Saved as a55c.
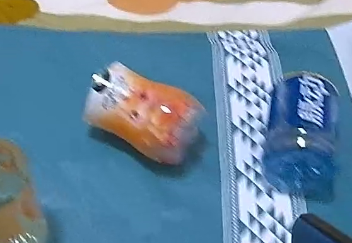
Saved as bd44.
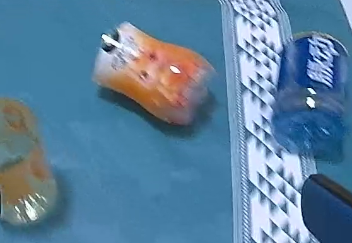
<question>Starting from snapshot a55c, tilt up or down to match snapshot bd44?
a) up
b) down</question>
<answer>b</answer>
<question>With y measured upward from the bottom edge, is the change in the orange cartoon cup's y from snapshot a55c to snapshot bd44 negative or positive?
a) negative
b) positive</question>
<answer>b</answer>
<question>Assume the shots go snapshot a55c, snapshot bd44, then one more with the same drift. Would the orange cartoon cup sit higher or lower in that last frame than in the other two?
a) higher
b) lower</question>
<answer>a</answer>
